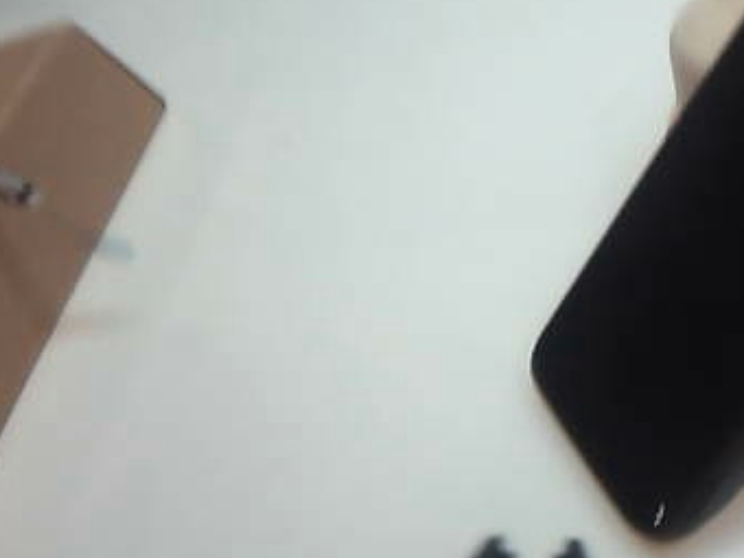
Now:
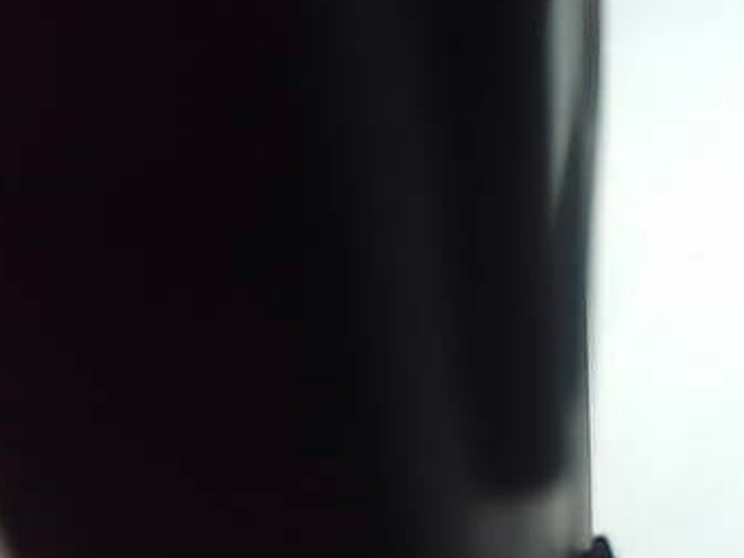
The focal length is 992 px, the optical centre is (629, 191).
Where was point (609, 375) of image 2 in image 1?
[197, 283]
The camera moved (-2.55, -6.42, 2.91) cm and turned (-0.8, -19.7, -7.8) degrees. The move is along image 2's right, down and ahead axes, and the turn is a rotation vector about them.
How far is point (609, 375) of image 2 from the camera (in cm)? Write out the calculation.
In image 1: (197, 283)
Lens distortion: small
With the camera's turn undone = (197, 283) rotated by (0.8, 19.7, 7.8) degrees = (555, 230)
Disparity in y = 230 - 375 = -145 px
Pixels from centre = 230 - 191 = 39 px
Depth = (focal length * move down - pixels from centre * move ahead) / disparity = (992 * (-6.42) - 39 * 2.91) / (-145) = (-6368.64 - 113.49) / (-145) = -6482.13 / (-145) = 44.7 cm
